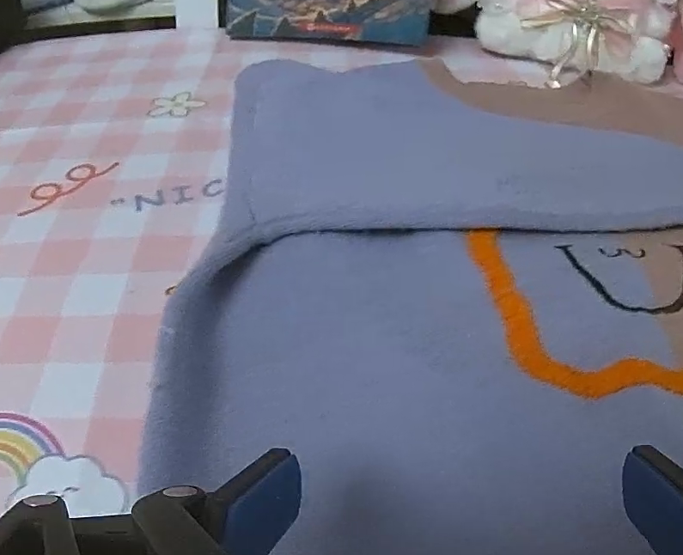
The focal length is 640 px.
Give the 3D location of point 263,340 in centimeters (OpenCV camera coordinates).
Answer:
(-2.9, 2.3, 23.2)

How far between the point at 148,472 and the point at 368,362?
3.38 inches

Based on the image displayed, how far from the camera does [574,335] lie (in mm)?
233

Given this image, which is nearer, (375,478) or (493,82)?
(375,478)

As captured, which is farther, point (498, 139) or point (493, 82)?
point (493, 82)

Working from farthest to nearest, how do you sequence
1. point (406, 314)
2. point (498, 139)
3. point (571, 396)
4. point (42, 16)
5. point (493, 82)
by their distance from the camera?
1. point (42, 16)
2. point (493, 82)
3. point (498, 139)
4. point (406, 314)
5. point (571, 396)

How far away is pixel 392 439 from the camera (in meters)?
0.198

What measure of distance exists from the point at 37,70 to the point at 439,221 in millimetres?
373

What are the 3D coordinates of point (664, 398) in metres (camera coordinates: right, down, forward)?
(0.115, 0.044, 0.208)

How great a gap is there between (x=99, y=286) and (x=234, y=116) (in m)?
0.128

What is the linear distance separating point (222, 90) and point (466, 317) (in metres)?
0.262

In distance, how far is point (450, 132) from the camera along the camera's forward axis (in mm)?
340

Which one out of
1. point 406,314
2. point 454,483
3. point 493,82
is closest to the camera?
point 454,483

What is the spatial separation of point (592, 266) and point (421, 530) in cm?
14.6

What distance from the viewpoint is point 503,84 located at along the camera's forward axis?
41.5 centimetres

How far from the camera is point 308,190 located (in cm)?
28.7

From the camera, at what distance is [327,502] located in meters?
0.182

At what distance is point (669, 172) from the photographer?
1.060ft

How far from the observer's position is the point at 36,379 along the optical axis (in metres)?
0.226

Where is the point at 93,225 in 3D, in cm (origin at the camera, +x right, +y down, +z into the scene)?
(-12.3, -2.6, 30.0)

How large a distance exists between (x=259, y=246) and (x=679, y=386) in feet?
0.587

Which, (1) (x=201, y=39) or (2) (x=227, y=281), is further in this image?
(1) (x=201, y=39)

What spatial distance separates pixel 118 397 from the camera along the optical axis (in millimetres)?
221
